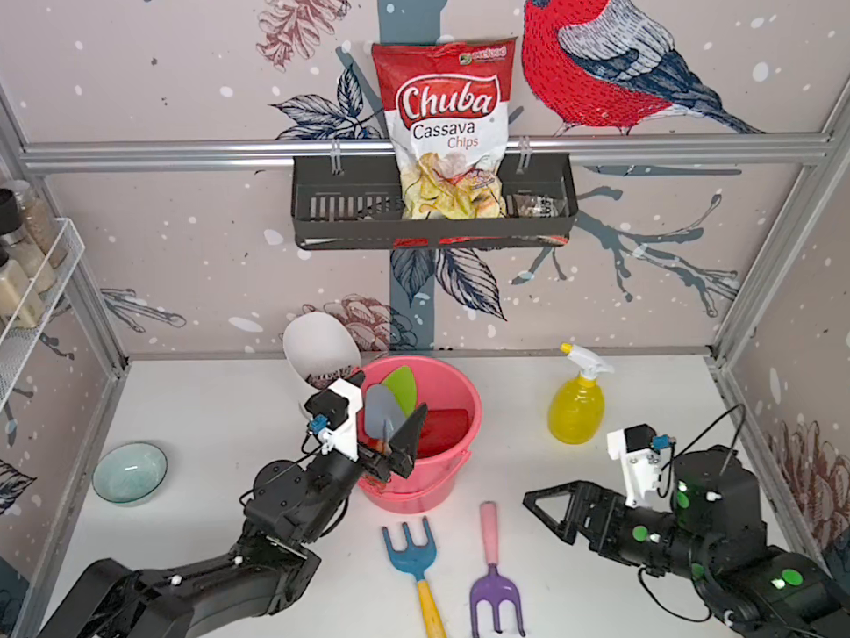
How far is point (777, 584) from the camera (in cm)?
52.6
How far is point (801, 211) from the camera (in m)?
1.02
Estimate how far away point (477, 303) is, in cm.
122.2
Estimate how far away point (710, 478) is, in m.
0.56
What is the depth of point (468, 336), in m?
1.26
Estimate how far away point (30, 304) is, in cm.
81.4
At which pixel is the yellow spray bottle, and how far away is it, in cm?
(575, 409), 111.3 cm
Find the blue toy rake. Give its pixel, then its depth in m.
(417, 561), 0.936 m
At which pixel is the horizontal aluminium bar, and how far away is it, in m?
(289, 157), 0.928 m
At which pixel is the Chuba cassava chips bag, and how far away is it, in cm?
(447, 106), 81.7 cm
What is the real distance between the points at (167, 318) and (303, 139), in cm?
45.2
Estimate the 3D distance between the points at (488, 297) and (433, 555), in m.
0.52
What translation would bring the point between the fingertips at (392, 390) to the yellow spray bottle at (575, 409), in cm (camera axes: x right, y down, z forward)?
32.2, 2.4, 33.5
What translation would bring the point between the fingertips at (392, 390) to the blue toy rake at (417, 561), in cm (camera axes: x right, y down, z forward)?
3.8, 24.6, 15.8
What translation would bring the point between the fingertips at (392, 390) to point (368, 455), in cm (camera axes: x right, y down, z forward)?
-2.7, 7.4, -6.1
